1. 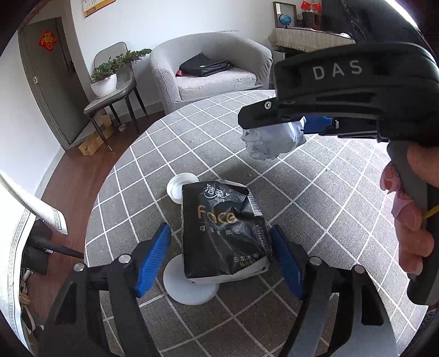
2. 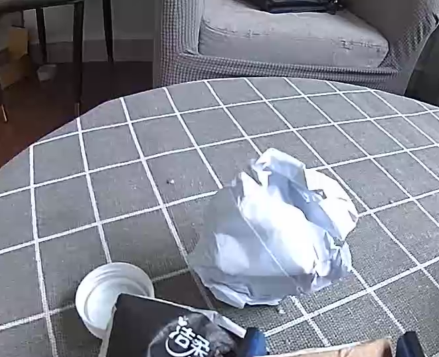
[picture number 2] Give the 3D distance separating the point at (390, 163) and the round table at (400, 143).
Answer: 3.0cm.
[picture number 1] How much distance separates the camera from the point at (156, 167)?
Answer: 18.7cm.
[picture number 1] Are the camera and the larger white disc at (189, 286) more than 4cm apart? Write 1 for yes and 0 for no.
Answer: 1
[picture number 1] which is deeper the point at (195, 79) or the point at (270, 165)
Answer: The point at (195, 79).
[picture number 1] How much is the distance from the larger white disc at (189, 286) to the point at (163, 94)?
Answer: 93.1cm.
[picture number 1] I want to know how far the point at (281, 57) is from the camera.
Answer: 105.5cm.
